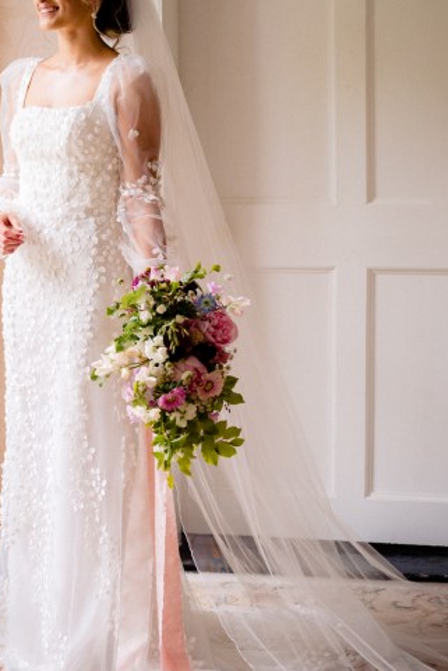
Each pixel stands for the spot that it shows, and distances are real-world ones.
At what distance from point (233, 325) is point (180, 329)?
13cm

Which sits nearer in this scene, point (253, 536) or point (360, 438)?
point (253, 536)

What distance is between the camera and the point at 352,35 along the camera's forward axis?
3.69 m

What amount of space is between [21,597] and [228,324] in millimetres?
1049

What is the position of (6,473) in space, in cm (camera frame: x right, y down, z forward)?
(-59, 38, 288)

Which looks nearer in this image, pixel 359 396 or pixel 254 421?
pixel 254 421

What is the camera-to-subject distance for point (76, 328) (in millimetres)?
2692

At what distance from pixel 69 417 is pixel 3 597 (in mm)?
595

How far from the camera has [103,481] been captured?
270 cm

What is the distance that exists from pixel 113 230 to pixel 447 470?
1.75 m

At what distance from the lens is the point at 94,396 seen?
8.88 ft

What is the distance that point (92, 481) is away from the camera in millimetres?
2714

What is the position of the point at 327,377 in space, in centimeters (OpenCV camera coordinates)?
(38, 15, 387)

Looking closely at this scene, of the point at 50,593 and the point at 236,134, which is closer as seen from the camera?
the point at 50,593

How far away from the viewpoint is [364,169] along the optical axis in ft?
12.3

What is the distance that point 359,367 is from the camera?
151 inches

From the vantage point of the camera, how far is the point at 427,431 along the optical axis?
3832mm

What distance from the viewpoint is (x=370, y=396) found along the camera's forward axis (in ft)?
12.6

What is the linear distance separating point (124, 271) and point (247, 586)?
0.89m

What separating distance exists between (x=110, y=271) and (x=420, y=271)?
1.47m

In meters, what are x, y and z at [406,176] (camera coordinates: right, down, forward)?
(0.65, -0.57, 3.75)
